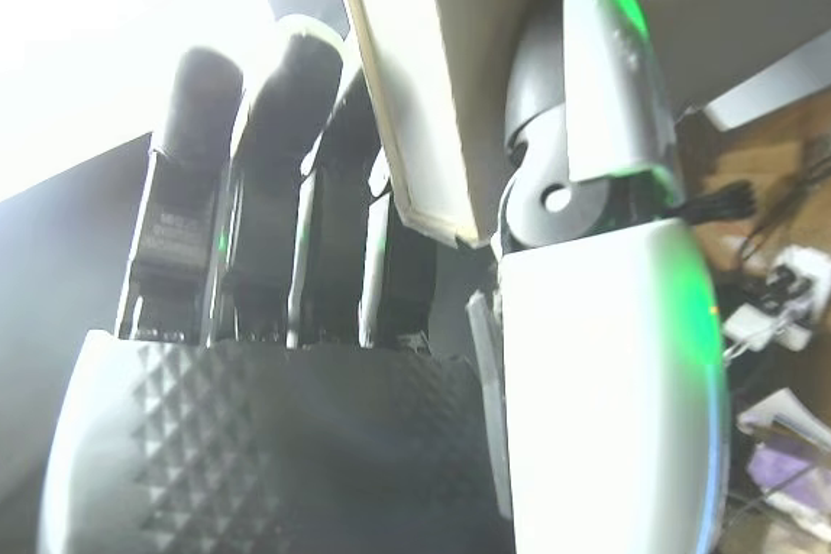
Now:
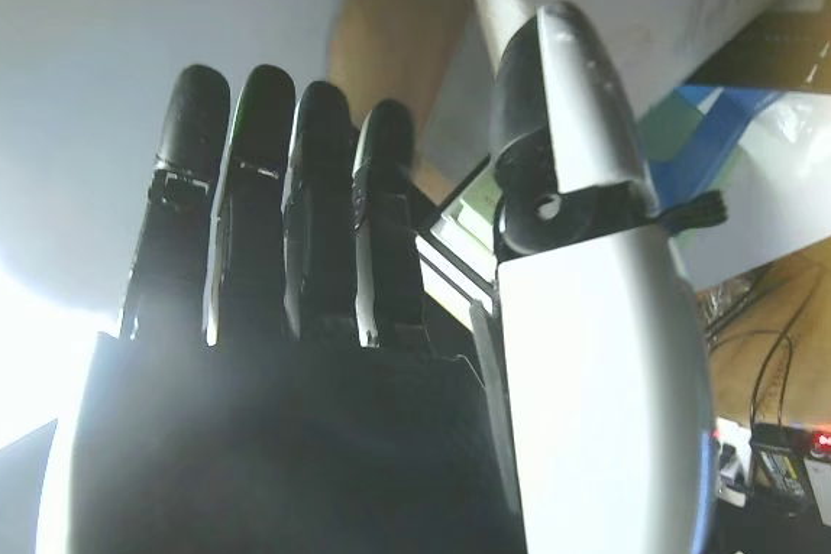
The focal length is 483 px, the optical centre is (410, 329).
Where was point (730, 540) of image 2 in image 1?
[777, 378]
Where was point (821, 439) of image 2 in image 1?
out of view
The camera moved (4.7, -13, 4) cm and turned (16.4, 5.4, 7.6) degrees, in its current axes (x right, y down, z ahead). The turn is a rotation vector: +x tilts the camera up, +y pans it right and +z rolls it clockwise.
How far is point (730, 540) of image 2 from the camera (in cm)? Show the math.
Match in image 1: (777, 378)
Lens distortion: too large to triangulate
Estimated depth ≈ 90.9 cm
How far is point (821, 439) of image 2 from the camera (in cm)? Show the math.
Match in image 1: out of view, so can't triangulate
Estimated depth ≈ 67.0 cm
